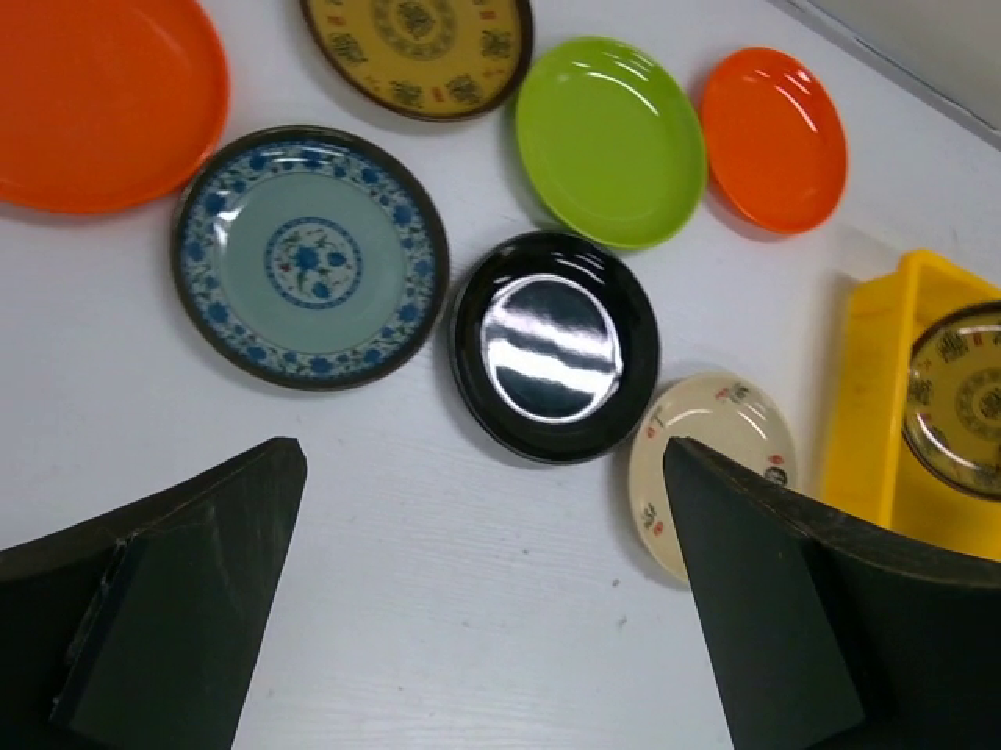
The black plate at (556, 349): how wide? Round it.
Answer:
Around 14 centimeters
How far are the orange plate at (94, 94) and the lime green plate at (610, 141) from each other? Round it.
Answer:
Around 31 centimeters
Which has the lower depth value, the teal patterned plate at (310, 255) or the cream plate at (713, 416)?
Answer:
The teal patterned plate
